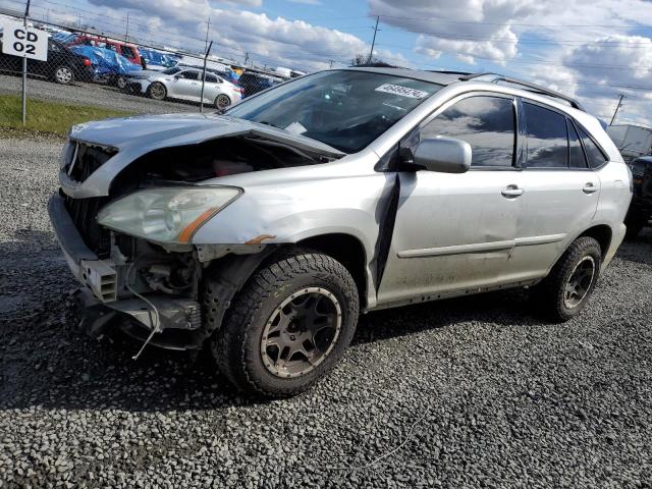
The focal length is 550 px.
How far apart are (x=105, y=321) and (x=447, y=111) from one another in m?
2.35

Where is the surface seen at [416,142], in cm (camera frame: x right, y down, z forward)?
(54, -61, 325)

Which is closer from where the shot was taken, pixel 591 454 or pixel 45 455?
pixel 45 455

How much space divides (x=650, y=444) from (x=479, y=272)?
1419mm

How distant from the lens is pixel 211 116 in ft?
11.8

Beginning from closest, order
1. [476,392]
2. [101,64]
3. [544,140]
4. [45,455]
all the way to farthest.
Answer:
[45,455]
[476,392]
[544,140]
[101,64]

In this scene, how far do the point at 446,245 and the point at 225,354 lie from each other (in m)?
1.56

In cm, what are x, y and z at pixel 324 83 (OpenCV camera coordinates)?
(-1, -118, 400)

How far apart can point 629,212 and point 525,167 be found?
22.9ft

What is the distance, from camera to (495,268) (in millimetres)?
3918

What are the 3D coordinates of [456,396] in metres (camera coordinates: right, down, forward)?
(0.80, 0.93, 3.32)

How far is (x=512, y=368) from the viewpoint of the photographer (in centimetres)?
385

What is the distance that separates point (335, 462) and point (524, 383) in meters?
1.69

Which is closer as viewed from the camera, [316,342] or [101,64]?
[316,342]

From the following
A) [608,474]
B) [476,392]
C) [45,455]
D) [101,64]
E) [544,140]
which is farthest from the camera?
[101,64]

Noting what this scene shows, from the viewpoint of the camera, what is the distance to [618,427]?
332cm

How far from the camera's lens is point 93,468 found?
7.43 ft

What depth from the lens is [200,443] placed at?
99.2 inches

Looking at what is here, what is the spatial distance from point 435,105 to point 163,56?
34055 mm

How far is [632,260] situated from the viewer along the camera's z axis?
8.45 m

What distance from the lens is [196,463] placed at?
2.39 m

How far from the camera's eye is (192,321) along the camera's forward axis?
8.43ft

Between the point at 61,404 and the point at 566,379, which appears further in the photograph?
the point at 566,379
